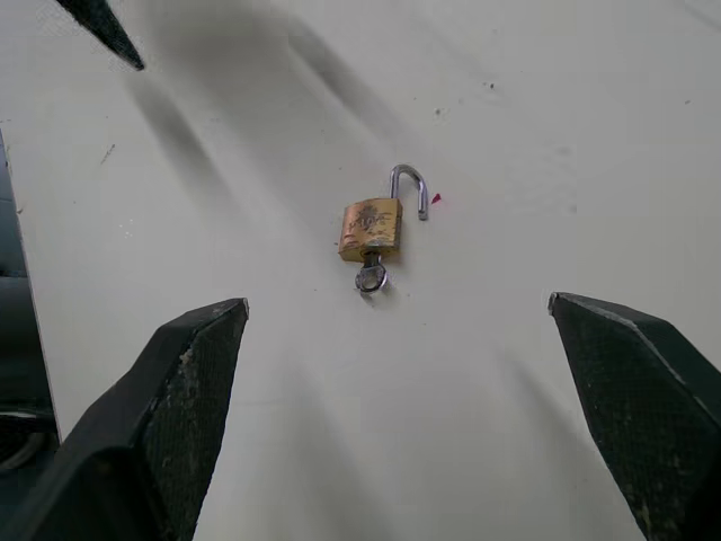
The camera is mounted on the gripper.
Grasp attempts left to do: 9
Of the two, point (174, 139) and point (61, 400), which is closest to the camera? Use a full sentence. Between point (174, 139) and point (61, 400), the lens is nearest to point (61, 400).
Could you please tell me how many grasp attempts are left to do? There are 9 grasp attempts left to do.
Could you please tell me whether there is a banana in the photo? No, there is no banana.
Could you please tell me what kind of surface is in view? It is a smooth white surface with a few small marks and specks on it.
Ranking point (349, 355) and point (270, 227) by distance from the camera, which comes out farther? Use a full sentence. Between point (349, 355) and point (270, 227), the object deeper in the scene is point (270, 227).
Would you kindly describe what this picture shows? An open brass padlock with a key in it lies on a white surface, with dark gripper fingers visible at the edges of the view.
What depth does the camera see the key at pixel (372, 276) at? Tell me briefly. The depth of the key at pixel (372, 276) is 17.2 centimeters.
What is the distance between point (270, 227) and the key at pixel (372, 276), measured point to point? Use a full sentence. A string stretched from point (270, 227) to the key at pixel (372, 276) would measure 4.9 centimeters.
